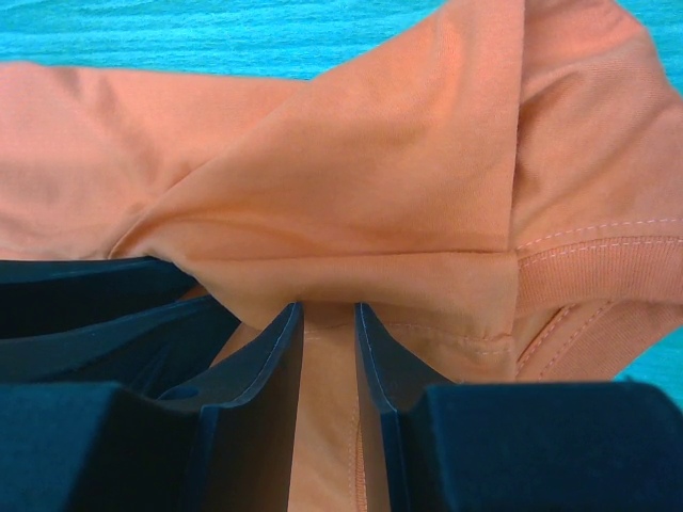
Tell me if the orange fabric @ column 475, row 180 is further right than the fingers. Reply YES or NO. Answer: YES.
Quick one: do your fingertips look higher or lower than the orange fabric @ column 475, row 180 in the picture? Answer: The fingertips are lower in the picture.
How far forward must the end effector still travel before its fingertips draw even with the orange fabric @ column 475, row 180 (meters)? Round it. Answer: 0.03 m from the fingertips.
